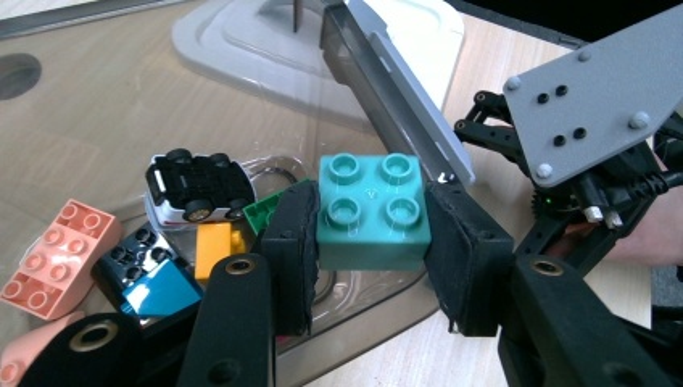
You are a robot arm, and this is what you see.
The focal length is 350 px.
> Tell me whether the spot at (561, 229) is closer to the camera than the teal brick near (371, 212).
No
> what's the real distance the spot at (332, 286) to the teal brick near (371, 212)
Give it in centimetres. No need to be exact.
15 centimetres
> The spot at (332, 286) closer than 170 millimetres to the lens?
No
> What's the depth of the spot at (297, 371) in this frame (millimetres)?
94 millimetres
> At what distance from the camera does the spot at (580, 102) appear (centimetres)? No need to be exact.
14 centimetres
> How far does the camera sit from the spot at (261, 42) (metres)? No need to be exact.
0.31 metres
